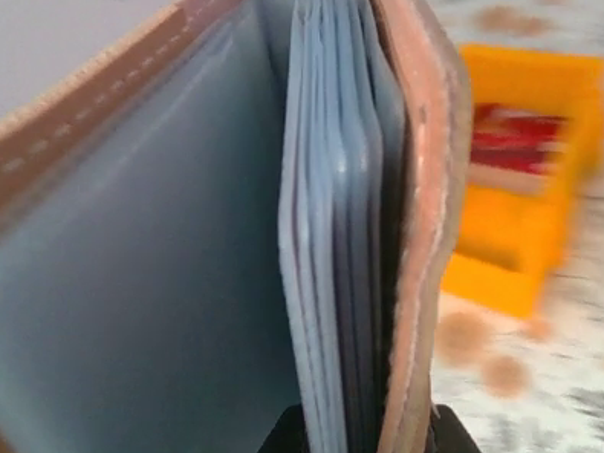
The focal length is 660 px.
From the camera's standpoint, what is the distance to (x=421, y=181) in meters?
0.072

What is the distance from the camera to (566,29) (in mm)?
561

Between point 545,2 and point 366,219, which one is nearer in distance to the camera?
point 366,219

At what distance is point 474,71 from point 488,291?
178 mm

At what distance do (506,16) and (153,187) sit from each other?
0.593 m

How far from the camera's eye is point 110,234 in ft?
0.259

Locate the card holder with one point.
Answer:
(94, 337)

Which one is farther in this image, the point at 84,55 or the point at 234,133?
the point at 84,55

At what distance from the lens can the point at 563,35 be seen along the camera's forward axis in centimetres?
55.7

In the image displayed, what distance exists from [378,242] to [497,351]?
0.383 metres

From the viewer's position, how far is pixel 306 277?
68 mm

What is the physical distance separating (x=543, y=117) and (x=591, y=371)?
190 mm

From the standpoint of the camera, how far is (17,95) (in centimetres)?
61.0

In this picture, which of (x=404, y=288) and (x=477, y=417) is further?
(x=477, y=417)

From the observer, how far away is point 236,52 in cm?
8.6

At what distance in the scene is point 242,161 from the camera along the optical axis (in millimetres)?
91

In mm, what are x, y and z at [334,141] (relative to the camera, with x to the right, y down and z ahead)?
(3, -9, 68)

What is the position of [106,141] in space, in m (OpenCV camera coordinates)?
(-0.023, -0.010, 0.079)
